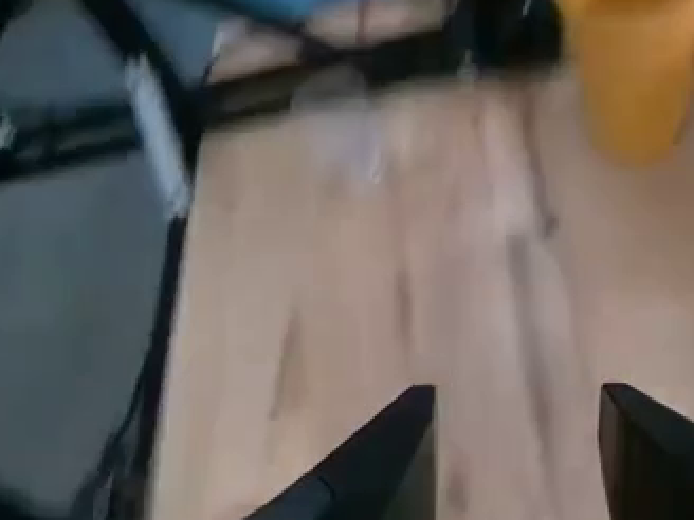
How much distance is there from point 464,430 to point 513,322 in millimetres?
99

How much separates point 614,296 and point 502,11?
39.0 centimetres

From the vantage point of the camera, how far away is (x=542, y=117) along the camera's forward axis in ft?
2.174

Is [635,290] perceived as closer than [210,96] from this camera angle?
Yes

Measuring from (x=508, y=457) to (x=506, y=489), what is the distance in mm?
24

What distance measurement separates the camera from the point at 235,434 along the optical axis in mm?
588

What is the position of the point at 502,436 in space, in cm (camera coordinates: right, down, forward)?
(11.8, 13.4, 50.3)

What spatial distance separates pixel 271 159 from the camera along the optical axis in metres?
0.760

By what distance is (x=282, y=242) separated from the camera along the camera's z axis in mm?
689

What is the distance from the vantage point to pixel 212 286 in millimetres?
688

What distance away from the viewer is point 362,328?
1.975 feet

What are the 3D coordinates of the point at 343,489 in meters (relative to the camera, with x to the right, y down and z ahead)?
(0.000, 0.023, 0.069)

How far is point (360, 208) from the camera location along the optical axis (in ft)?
2.229

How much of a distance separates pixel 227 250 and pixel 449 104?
27.2 cm

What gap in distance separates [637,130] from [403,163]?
0.320m

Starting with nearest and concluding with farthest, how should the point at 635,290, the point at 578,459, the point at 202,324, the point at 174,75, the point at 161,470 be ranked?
the point at 635,290 → the point at 578,459 → the point at 161,470 → the point at 202,324 → the point at 174,75

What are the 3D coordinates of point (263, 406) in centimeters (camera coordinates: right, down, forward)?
(-6.8, 12.5, 59.3)

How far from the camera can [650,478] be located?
7.7 centimetres

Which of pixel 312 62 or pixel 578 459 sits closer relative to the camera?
pixel 578 459

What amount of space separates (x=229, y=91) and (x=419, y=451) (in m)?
0.789

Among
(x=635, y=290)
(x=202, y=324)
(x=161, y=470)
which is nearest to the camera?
(x=635, y=290)

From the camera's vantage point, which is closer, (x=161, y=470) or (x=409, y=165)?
(x=161, y=470)

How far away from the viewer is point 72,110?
35.01 inches
